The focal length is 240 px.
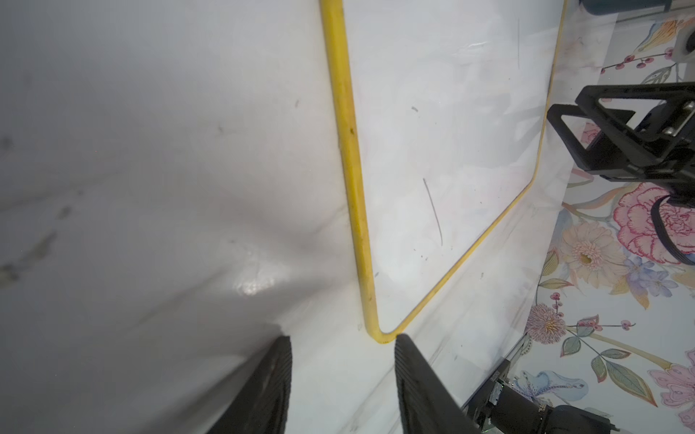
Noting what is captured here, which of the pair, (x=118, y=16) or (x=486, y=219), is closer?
(x=118, y=16)

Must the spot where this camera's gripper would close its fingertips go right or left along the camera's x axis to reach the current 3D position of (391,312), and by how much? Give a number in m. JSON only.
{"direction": "right", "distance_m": 0.028}

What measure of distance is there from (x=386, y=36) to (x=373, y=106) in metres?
0.02

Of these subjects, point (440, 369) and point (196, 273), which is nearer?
point (196, 273)

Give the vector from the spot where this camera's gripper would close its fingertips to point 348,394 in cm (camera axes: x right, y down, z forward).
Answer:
(0.2, 4.4, 3.9)

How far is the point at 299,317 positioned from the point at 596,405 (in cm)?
82.4

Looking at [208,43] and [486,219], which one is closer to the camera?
[208,43]

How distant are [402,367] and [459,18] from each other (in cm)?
15.1

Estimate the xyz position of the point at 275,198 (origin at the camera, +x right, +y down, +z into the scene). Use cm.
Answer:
(-2.2, -0.4, 7.9)

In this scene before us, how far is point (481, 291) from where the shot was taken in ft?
0.86

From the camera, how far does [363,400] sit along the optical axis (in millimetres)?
147

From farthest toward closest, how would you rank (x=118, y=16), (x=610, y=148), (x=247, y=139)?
(x=610, y=148)
(x=247, y=139)
(x=118, y=16)

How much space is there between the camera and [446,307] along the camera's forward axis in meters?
0.20

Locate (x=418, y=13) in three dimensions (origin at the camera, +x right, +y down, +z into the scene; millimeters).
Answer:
(31, -77, 101)

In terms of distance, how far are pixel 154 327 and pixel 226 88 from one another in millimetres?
62

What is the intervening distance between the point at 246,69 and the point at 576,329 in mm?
830

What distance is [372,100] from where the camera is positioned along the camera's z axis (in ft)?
0.31

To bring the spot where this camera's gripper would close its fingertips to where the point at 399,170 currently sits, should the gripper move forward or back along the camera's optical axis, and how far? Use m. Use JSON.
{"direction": "forward", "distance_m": 0.022}

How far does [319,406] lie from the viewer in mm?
119

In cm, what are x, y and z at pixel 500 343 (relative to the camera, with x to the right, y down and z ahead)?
(26.0, 20.6, 40.5)

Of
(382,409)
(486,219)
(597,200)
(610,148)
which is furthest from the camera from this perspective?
(597,200)

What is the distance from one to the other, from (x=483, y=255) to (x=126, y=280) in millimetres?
259

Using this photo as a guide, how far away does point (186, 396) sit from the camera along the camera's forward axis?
0.07 meters

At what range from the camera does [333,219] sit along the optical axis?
0.317 feet

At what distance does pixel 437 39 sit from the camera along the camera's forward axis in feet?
0.37

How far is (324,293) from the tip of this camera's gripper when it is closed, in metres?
0.02

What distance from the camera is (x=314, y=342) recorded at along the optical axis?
107 mm
